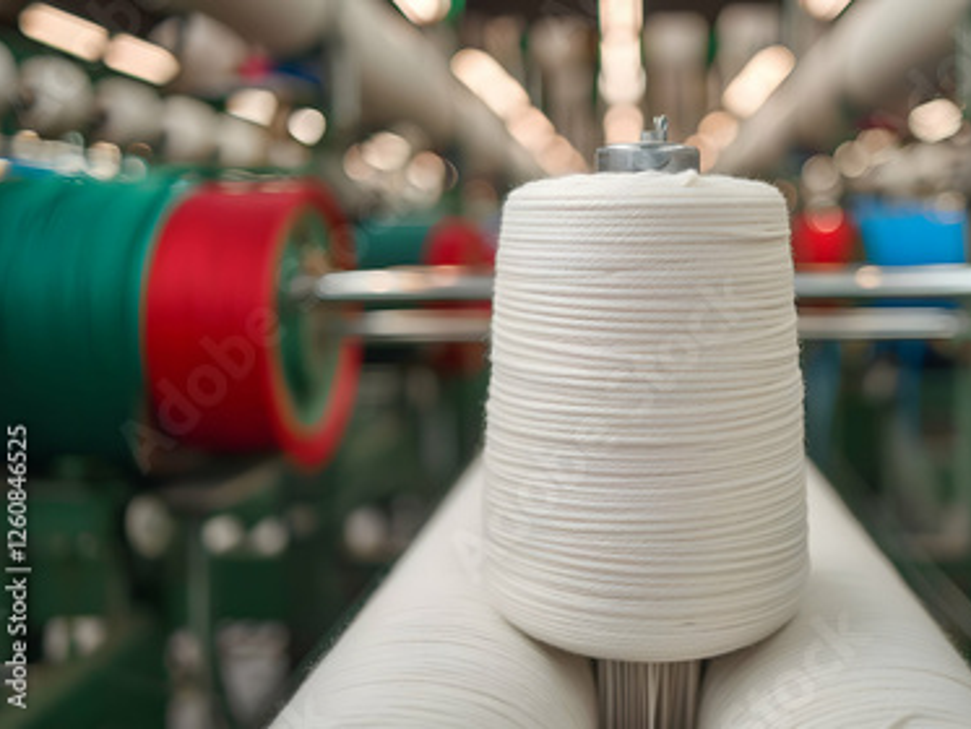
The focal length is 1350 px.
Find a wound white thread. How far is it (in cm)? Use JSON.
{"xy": [646, 417], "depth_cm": 55.0}
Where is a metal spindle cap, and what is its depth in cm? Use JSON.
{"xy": [649, 154], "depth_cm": 57.4}
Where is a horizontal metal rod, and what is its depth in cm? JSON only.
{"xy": [808, 285], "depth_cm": 87.8}
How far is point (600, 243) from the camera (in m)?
0.55
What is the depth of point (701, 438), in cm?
55.3
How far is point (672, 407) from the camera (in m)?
0.55
